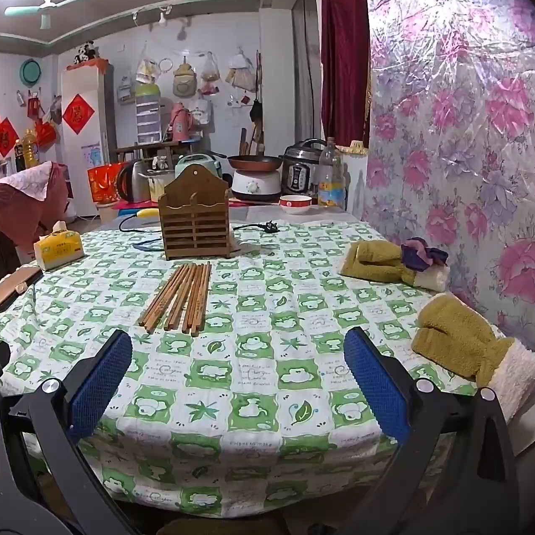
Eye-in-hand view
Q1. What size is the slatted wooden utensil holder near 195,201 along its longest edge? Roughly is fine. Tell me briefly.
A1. It's 8 inches long.

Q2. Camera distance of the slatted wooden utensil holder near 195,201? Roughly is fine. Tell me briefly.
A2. Its depth is about 21 inches.

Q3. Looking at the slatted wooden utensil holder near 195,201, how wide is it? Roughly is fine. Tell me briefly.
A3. About 6 inches.

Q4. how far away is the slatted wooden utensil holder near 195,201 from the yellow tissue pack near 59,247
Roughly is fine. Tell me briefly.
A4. My estimate is 14 inches.

